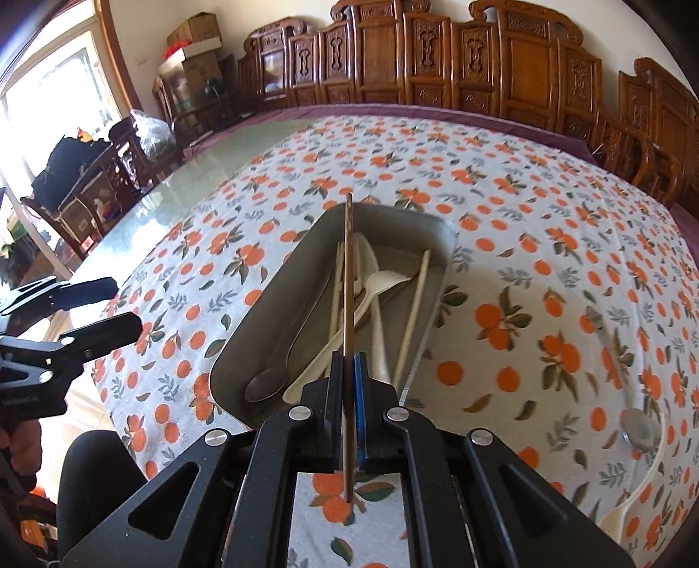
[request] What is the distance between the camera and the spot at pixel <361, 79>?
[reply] Approx. 1.035 metres
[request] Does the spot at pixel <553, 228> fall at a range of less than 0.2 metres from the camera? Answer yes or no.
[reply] No
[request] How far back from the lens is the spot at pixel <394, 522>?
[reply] Approx. 0.128 metres
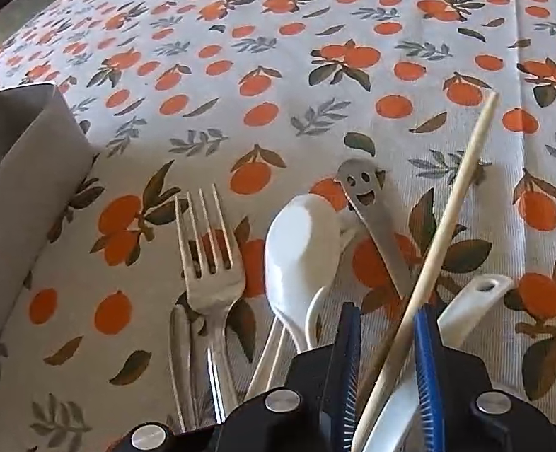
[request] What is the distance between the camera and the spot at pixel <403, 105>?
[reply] Approx. 0.227 metres
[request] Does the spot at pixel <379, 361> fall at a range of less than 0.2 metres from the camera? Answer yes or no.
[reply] Yes
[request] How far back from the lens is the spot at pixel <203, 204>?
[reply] Approx. 0.212 metres
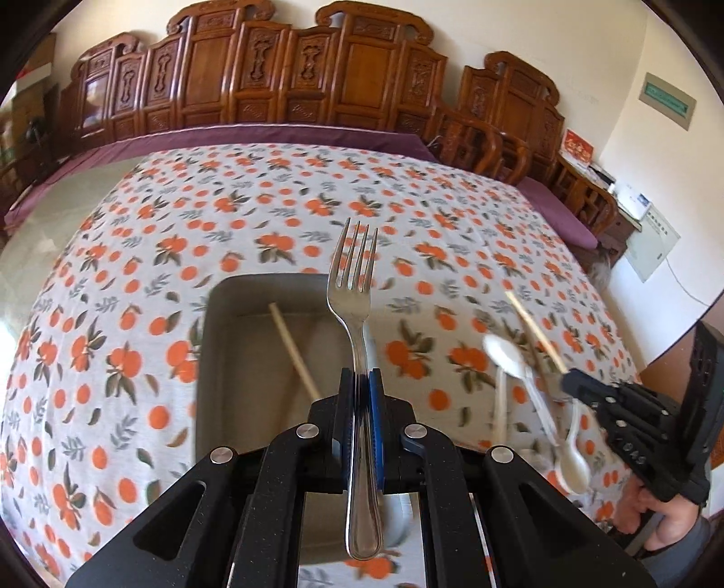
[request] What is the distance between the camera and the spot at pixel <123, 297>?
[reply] Approx. 0.228 metres
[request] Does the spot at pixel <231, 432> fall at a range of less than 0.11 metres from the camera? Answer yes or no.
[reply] No
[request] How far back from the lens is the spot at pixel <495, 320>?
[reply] Approx. 0.315 metres
